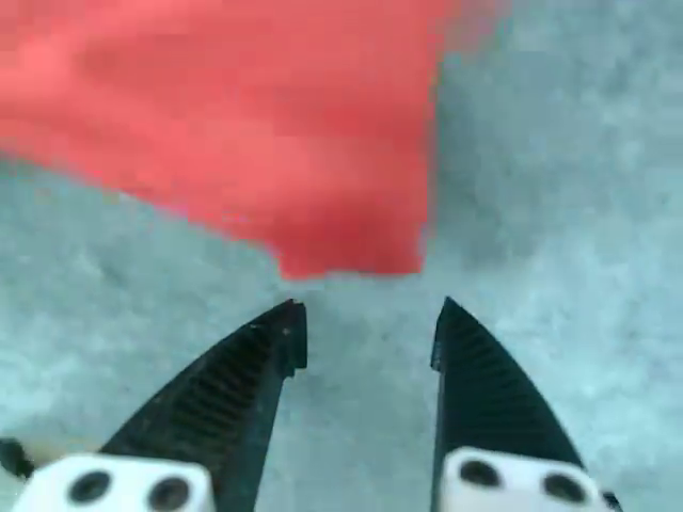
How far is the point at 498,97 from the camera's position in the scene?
10.5 centimetres

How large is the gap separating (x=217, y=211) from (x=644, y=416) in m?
0.191

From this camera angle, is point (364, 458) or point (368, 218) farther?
point (364, 458)

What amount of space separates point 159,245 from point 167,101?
3.8cm

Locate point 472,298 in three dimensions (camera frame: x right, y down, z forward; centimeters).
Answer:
(4.1, 1.4, 14.4)

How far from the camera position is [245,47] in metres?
0.094

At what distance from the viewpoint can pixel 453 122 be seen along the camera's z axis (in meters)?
0.107

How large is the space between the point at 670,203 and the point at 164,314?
140mm

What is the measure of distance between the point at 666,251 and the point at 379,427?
113 millimetres

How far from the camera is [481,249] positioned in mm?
132

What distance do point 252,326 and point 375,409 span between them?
8.0cm

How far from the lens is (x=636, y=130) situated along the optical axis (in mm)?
113

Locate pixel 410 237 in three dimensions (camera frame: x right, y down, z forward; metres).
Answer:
(0.020, -0.003, 0.127)

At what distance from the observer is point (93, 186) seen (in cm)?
11.0

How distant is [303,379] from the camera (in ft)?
0.534

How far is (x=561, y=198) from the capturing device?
12.4 centimetres

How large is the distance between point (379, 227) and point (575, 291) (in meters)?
0.068

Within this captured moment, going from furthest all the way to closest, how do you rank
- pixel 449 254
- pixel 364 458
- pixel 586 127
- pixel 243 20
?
pixel 364 458 > pixel 449 254 > pixel 586 127 > pixel 243 20

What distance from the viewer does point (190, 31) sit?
0.301 feet

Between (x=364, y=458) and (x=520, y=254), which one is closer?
(x=520, y=254)

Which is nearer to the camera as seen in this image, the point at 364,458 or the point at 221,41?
the point at 221,41

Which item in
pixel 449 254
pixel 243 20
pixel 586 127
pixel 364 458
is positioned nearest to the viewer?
pixel 243 20

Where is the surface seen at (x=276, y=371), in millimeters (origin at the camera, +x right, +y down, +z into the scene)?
(-14, 29, 114)
